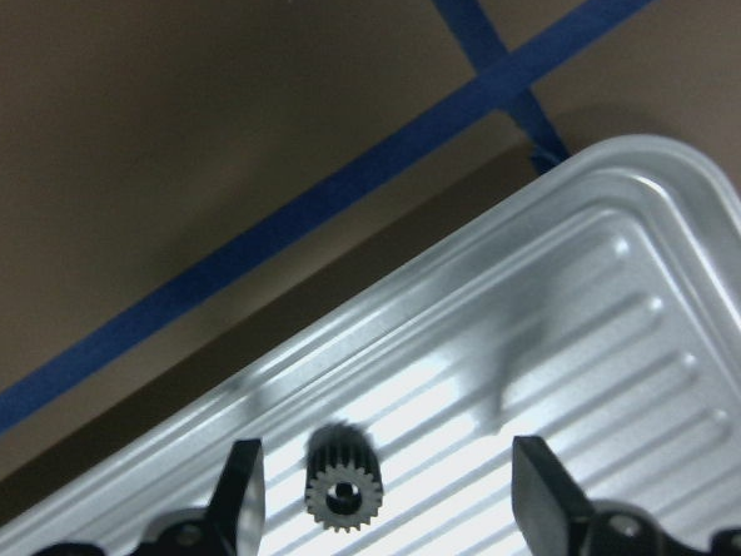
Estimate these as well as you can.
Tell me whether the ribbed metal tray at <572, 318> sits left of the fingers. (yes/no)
No.
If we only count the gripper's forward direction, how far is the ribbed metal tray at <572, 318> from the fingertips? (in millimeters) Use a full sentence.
Depth-wise, along the approach, the ribbed metal tray at <572, 318> lies in front of the fingers by 7 millimeters.
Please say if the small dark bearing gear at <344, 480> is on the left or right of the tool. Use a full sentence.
To center on the small dark bearing gear at <344, 480>, the arm must translate left.
